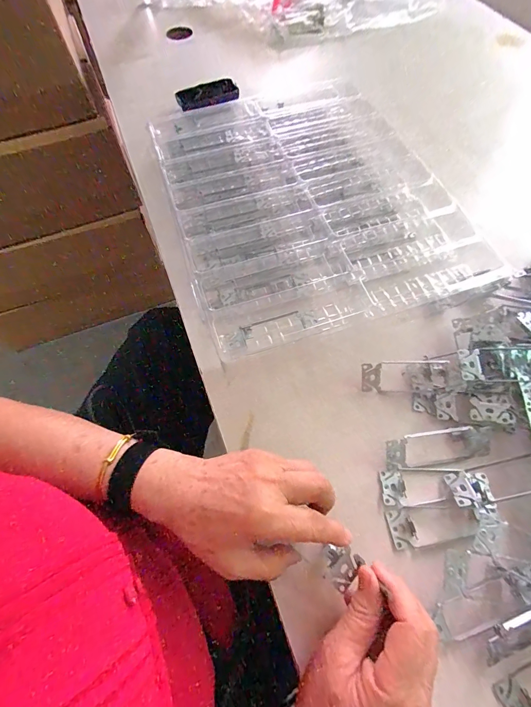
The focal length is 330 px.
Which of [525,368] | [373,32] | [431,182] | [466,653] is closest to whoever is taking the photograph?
[466,653]

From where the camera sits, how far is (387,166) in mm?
471

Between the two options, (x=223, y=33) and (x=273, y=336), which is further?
(x=223, y=33)

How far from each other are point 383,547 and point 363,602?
7.0 centimetres

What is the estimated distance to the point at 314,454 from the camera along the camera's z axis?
0.35 metres

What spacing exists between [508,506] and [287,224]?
0.39 m

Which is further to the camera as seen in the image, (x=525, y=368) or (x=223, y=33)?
(x=223, y=33)

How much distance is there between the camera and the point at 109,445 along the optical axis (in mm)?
297

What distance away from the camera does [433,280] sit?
1.309ft

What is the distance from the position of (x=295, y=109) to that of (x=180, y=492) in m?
0.59

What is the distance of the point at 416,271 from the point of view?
40.5cm

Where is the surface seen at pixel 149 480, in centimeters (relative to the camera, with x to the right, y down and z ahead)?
(-9.5, 10.4, 27.5)

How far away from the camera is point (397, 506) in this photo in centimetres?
32.2

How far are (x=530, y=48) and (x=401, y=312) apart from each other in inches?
30.57

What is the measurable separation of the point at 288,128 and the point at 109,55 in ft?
1.53

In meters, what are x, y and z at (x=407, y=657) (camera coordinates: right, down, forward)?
(0.090, 0.194, 0.212)

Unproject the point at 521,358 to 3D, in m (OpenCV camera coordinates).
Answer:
(0.265, 0.005, 0.346)

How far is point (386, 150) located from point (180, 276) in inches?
13.52

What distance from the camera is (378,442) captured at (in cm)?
35.2

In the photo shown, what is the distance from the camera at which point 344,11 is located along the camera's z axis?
0.73 m

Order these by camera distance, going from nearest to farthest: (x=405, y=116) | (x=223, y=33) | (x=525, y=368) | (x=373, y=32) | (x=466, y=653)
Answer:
(x=466, y=653) → (x=525, y=368) → (x=405, y=116) → (x=373, y=32) → (x=223, y=33)

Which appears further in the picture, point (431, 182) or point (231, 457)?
point (431, 182)

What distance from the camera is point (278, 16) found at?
0.71 m
